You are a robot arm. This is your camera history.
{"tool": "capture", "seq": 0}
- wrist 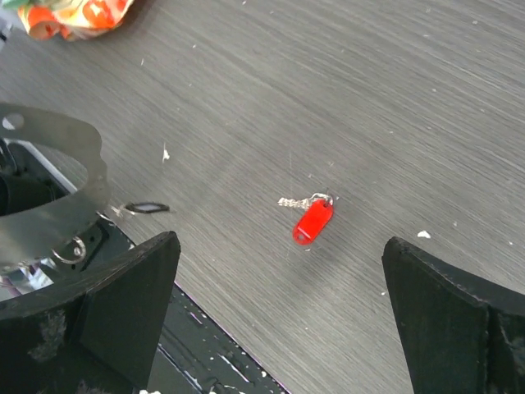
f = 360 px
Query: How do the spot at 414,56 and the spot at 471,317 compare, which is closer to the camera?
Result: The spot at 471,317.
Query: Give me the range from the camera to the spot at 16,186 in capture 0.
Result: 391 mm.
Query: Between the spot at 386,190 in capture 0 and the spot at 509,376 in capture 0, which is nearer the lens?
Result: The spot at 509,376 in capture 0.
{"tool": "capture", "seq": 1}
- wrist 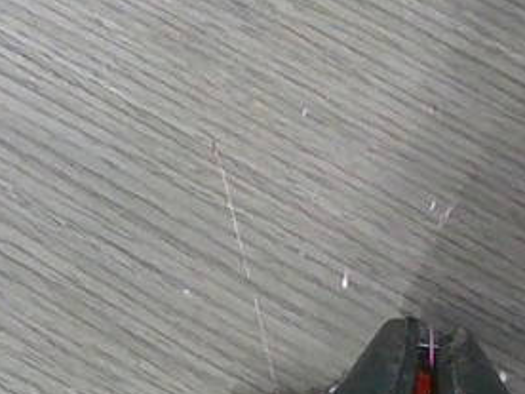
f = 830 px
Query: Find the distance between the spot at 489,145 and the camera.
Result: 141 mm.
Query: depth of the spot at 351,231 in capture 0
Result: 323 mm.
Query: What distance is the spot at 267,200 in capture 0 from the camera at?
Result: 355 mm.
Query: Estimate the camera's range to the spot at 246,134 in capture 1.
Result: 159 mm.
